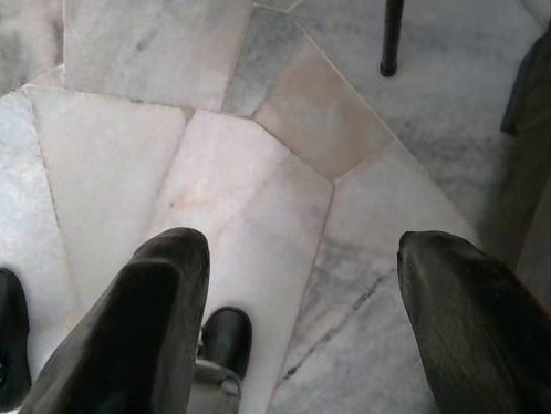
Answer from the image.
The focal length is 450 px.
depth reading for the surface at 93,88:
0.664 m
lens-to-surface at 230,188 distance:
0.656 m
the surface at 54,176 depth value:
0.653 m
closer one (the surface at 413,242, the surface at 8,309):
the surface at 413,242
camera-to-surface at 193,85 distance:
0.666 m
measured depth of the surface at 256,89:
0.665 m
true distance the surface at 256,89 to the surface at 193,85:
0.094 m
